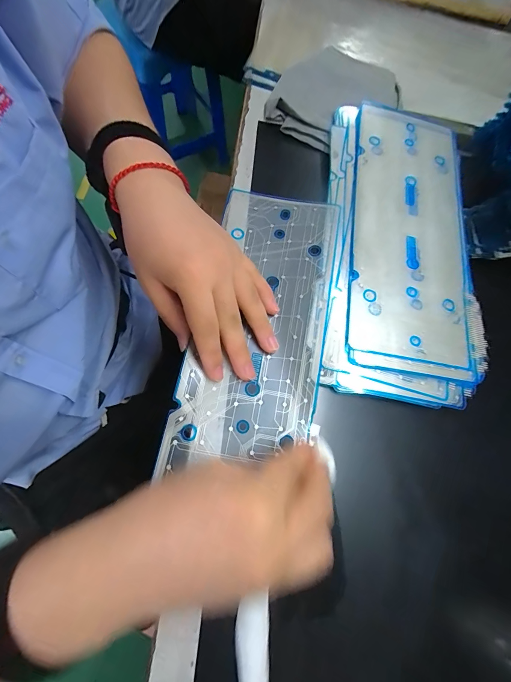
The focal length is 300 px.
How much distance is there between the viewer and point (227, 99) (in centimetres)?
105.4

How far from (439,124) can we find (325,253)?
232mm

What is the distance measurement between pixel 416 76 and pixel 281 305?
392mm

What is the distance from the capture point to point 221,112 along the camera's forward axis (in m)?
1.123

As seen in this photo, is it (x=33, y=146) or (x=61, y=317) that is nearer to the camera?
(x=33, y=146)

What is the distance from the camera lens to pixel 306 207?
29.3cm

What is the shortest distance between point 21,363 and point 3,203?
0.137m

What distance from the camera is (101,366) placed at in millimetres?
315

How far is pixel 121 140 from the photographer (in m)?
0.236

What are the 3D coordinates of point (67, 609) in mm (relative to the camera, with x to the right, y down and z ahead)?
(-89, 127, 142)

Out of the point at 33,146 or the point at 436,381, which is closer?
the point at 33,146

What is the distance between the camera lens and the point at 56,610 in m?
0.142

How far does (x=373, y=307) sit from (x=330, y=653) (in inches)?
9.56

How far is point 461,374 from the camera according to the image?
250 mm

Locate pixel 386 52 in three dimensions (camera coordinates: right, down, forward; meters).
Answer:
(0.172, -0.376, 0.393)

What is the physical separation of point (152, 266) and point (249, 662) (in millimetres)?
261

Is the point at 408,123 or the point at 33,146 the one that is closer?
the point at 33,146

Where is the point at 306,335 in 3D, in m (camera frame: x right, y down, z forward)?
(0.043, -0.005, 0.254)

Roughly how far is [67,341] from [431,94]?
0.553 metres

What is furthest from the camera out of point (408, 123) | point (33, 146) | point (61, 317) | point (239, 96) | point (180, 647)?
point (239, 96)

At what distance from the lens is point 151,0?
0.762 metres

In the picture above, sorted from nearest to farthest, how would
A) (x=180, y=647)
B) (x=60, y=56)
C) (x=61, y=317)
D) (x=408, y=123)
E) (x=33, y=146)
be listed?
(x=180, y=647), (x=33, y=146), (x=60, y=56), (x=61, y=317), (x=408, y=123)

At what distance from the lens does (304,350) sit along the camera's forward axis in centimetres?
25.0
